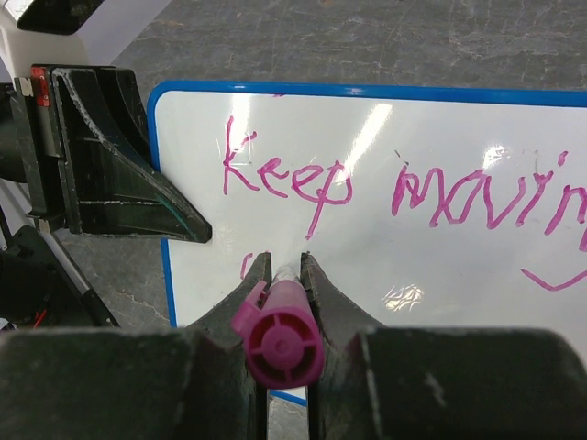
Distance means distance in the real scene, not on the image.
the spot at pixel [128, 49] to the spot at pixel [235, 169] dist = 18 inches.
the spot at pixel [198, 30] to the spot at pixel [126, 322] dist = 16 inches.
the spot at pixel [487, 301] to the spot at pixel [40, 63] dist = 11 inches.
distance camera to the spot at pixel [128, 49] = 21 inches.
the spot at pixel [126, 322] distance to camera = 14 inches.
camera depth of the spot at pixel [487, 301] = 7 inches.
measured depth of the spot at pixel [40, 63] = 8 inches.
